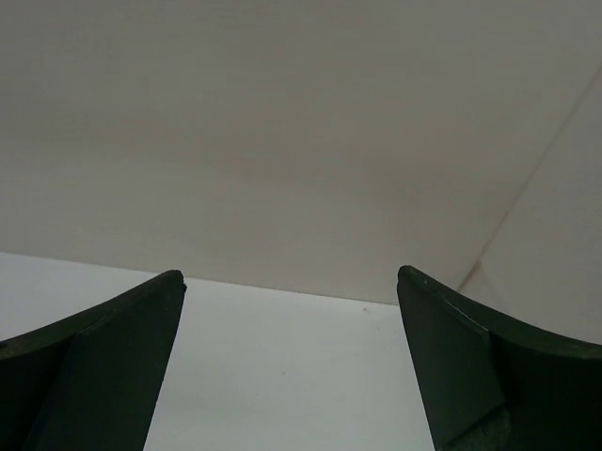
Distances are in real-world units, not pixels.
How far from the spot at pixel (x=24, y=202) is the spot at pixel (x=483, y=237)? Roughly is fine.
Approximately 73 cm.
Calculate the distance from the spot at pixel (x=513, y=268) to the spot at pixel (x=413, y=210). Roughly is fine.
About 17 cm.
Quick one: the spot at pixel (x=116, y=365) or the spot at pixel (x=513, y=268), which is farther out from the camera?
That's the spot at pixel (x=513, y=268).
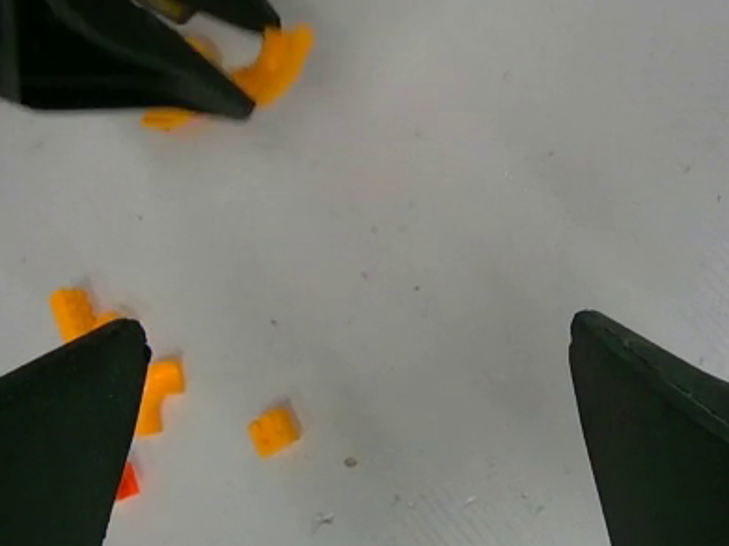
How far from the spot at pixel (x=511, y=457) is the spot at pixel (x=71, y=232)? Roughly is fine.
Approximately 25 cm.
Calculate the distance from the spot at pixel (x=239, y=248) to the spot at pixel (x=644, y=330). Roughly is fine.
About 18 cm.
Quick one: the spot at pixel (x=71, y=232) or the spot at pixel (x=243, y=347), which is farther out from the camera?
That's the spot at pixel (x=71, y=232).
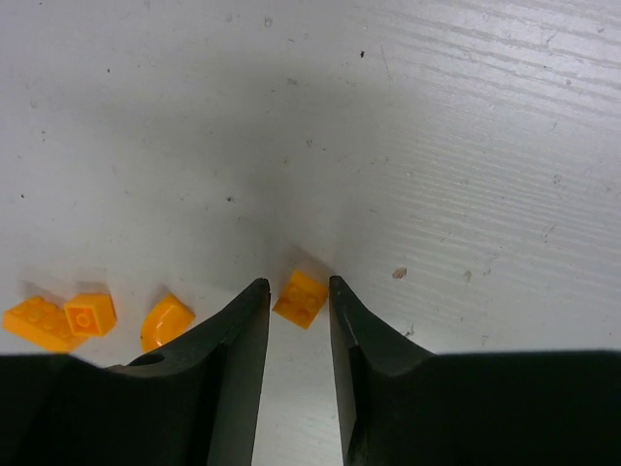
How far from the spot at pixel (x=570, y=259) is the spot at pixel (x=555, y=24)? Roughly is fine.
Approximately 7 cm.
Calculate the distance from the spot at pixel (x=250, y=34) to the spot at pixel (x=187, y=148). Roughly is fine.
About 5 cm.
Quick one: the spot at pixel (x=187, y=148) or the spot at pixel (x=8, y=248), which is farther out from the camera?
That's the spot at pixel (x=8, y=248).
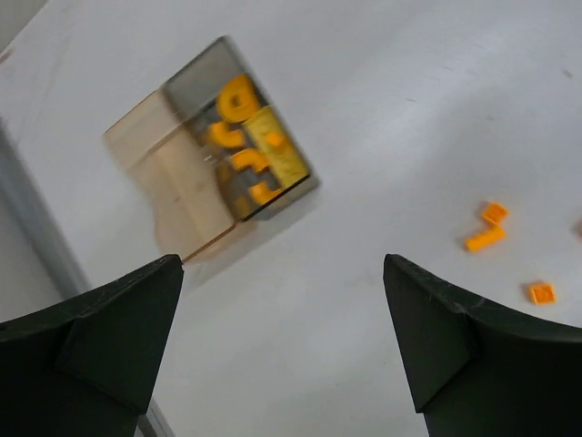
How far from the spot at pixel (x=158, y=321) is the spot at pixel (x=90, y=421)? Roughly is fine.
Approximately 4 cm.
Calculate the distance from the spot at pixel (x=40, y=360) to the spot at pixel (x=203, y=240). Roughly is fine.
About 33 cm.
Quick one: the spot at pixel (x=40, y=360) or the spot at pixel (x=35, y=309), which is farther out from the camera?
That's the spot at pixel (x=35, y=309).
